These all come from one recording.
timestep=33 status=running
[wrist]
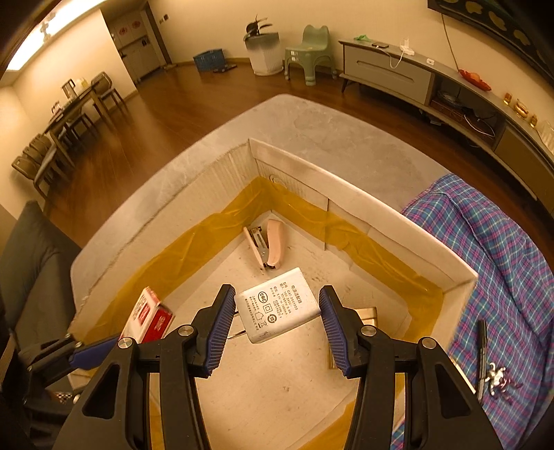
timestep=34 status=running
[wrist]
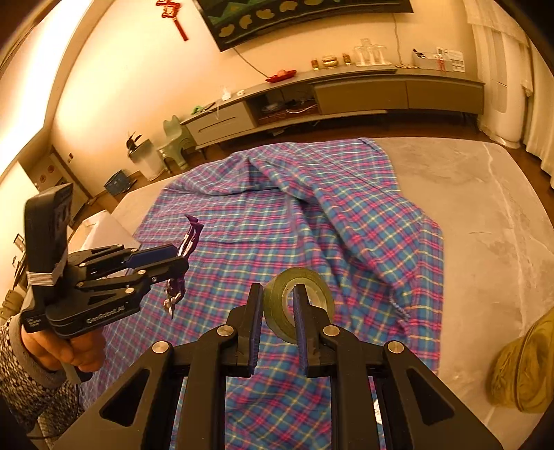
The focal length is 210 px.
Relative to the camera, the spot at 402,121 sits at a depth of one hundred eleven centimetres.
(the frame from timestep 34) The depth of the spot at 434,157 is twenty-seven centimetres.
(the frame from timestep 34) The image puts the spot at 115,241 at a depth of thirty-five centimetres.
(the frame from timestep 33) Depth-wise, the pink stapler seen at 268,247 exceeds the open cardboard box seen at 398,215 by twelve centimetres.
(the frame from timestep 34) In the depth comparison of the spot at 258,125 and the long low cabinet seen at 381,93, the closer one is the long low cabinet seen at 381,93.
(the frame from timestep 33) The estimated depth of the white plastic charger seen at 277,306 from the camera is eleven centimetres.
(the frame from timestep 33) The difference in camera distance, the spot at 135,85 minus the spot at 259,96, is one hundred forty-five centimetres.
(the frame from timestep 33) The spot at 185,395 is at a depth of five centimetres.
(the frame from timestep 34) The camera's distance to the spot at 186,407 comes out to four centimetres.
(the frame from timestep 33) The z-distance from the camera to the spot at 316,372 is eighteen centimetres.
